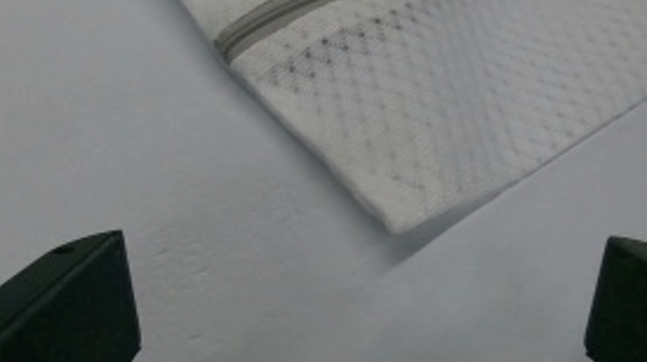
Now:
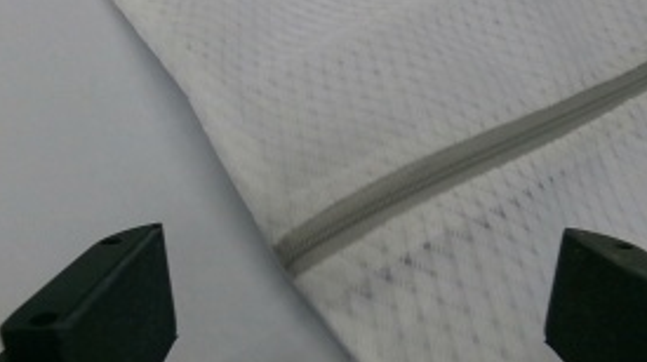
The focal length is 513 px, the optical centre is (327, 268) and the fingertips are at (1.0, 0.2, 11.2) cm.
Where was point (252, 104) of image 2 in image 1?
out of view
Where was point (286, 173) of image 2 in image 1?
out of view
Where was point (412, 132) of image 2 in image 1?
out of view
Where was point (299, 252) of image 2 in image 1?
[233, 41]
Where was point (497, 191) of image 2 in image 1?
out of view
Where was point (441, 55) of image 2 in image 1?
out of view
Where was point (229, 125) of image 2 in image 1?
out of view
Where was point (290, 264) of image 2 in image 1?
[226, 52]
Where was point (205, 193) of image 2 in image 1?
[158, 15]
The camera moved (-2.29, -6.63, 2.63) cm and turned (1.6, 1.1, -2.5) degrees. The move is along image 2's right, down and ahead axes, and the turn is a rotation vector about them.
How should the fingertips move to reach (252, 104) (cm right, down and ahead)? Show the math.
In image 1: out of view, so can't triangulate
Estimated depth ≈ 16.6 cm
Right of the camera = (x - centre x) · depth / focal length = (252 - 327) · 16.6 / 513 = -2.4 cm
Down from the camera = (y - centre y) · depth / focal length = (104 - 268) · 16.6 / 513 = -5.3 cm
Offset = (right, down, depth) - fingertips = (-2.4, -5.3, 16.6) - (1.0, 0.2, 11.2) = (-3.4, -5.5, 5.4) cm
Between the fingers? no
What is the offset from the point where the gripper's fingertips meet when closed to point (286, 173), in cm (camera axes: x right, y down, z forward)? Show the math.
In image 1: out of view, so can't triangulate
Estimated depth ≈ 15.2 cm
Right of the camera = (x - centre x) · depth / focal length = (286 - 327) · 15.2 / 513 = -1.2 cm
Down from the camera = (y - centre y) · depth / focal length = (173 - 268) · 15.2 / 513 = -2.8 cm
Offset = (right, down, depth) - fingertips = (-1.2, -2.8, 15.2) - (1.0, 0.2, 11.2) = (-2.2, -3.0, 4.0) cm
Between the fingers? no
